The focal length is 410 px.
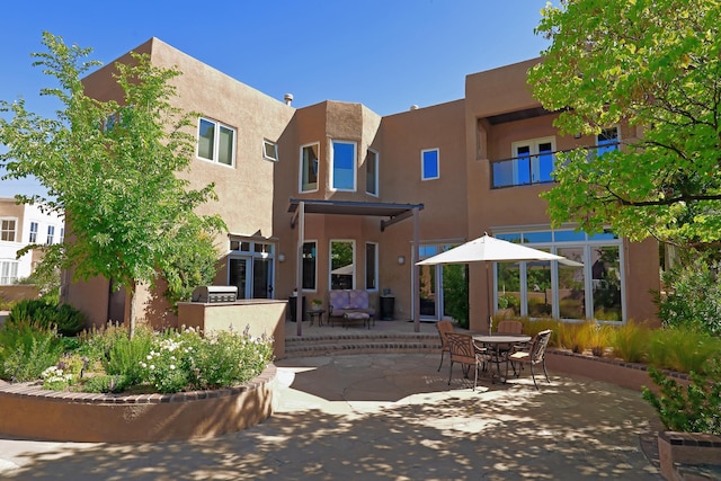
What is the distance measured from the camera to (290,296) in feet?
47.7

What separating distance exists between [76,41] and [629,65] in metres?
8.41

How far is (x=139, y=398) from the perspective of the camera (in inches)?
188

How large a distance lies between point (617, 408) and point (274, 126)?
1291cm

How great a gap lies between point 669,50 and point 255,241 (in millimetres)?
11669

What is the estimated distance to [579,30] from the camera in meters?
6.61

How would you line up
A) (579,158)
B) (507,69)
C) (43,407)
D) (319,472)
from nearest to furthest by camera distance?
(319,472)
(43,407)
(579,158)
(507,69)

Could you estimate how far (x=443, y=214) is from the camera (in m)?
14.9

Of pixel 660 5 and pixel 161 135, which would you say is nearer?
pixel 660 5

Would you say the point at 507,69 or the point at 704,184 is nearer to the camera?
the point at 704,184

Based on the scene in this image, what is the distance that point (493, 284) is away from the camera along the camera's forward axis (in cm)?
1247

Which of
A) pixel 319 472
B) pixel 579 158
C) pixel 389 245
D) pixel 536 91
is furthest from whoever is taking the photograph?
pixel 389 245

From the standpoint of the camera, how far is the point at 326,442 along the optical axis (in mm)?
4785

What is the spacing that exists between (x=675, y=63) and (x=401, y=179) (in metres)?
11.3

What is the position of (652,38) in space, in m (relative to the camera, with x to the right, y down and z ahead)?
(3.80, -2.62, 5.38)

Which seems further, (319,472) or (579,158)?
(579,158)

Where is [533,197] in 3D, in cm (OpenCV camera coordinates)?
(502, -124, 1202)

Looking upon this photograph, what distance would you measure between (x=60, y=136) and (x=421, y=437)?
6.75 meters

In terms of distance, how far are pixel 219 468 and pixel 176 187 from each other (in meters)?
4.94

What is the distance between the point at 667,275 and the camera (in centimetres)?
975

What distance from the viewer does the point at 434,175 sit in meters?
15.5

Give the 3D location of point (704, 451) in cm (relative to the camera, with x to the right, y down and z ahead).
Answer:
(307, 188, 369)

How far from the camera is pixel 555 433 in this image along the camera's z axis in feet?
16.8
